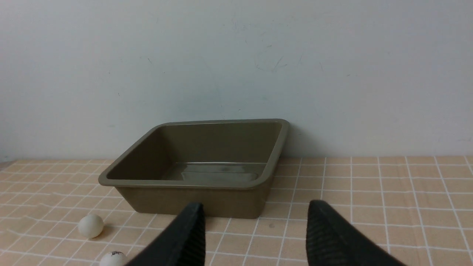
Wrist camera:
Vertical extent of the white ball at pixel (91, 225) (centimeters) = 4.0
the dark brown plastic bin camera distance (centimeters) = 70.6
